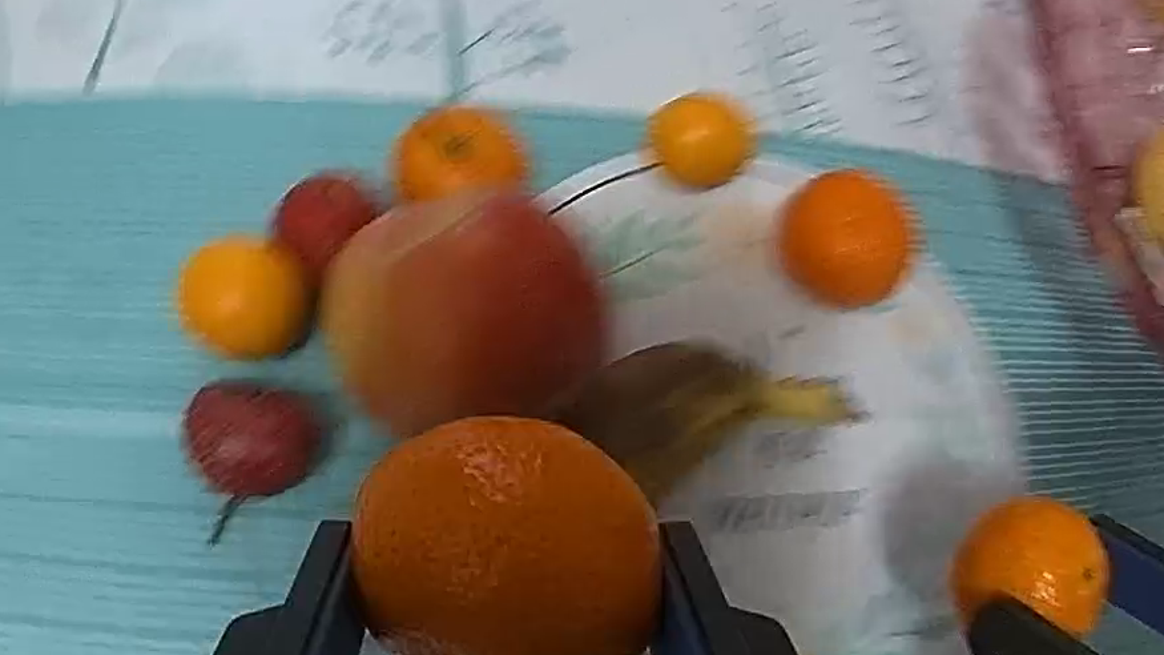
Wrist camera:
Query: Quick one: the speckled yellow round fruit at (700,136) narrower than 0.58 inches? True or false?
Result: false
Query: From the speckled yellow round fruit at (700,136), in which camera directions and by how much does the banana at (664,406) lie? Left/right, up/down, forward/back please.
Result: left: 0.8 inches, down: 3.1 inches, back: 1.6 inches
